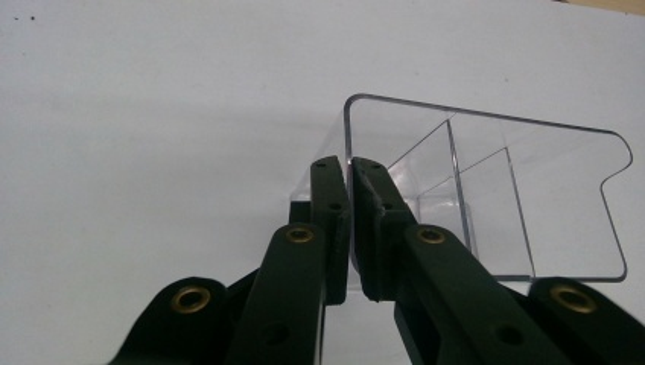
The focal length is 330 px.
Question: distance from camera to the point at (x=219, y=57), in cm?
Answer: 22.1 centimetres

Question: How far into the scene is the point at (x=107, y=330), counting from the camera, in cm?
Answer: 15.7 centimetres

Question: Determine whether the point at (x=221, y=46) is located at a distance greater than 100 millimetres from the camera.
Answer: yes

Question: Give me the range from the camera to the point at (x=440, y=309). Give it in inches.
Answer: 2.3 inches

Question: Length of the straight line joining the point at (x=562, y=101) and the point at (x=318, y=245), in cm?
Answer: 32.2 centimetres

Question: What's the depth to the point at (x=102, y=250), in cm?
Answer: 16.8 centimetres

